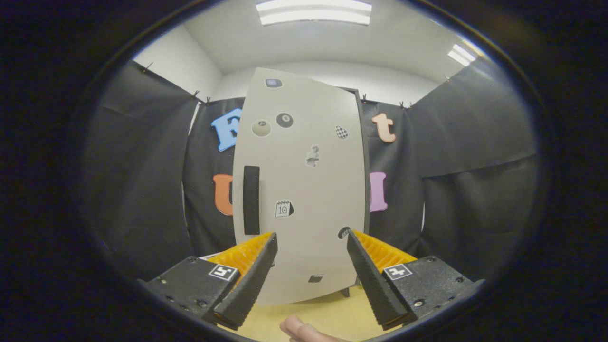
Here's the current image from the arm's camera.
> Please tell me the depth of the spot at (375, 127) as seen from the camera. No need to be exact.
1110 millimeters.
> Which sits further from the lens, the spot at (422, 111) or the spot at (381, 94)?
The spot at (381, 94).
> Check whether the spot at (314, 101) lies at a greater depth than the spot at (389, 103).
No.
